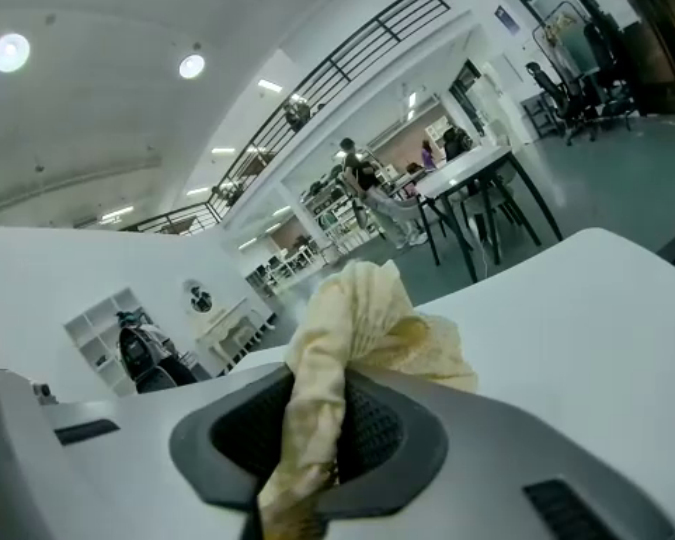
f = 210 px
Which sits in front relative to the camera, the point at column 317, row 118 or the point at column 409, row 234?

The point at column 409, row 234

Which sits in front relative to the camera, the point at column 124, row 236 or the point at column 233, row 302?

The point at column 124, row 236

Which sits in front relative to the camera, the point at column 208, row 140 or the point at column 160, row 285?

The point at column 160, row 285

